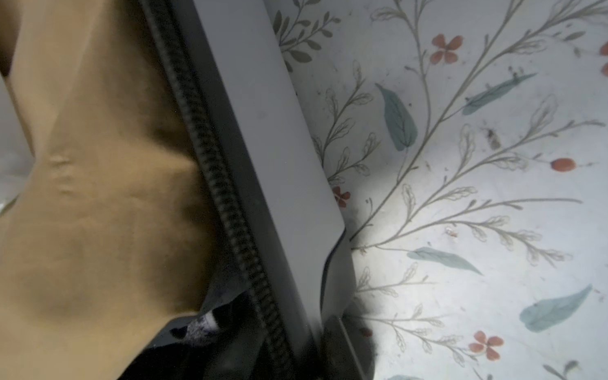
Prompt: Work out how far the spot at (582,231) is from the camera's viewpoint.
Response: The depth is 11.9 cm.

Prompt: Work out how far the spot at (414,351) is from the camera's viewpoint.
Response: The depth is 16.1 cm.

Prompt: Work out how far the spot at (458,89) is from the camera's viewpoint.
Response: The depth is 12.7 cm.

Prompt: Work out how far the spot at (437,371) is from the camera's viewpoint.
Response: The depth is 15.8 cm.

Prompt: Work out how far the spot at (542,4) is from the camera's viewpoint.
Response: The depth is 10.9 cm.

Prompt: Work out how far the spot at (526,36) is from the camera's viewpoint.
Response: The depth is 11.3 cm.

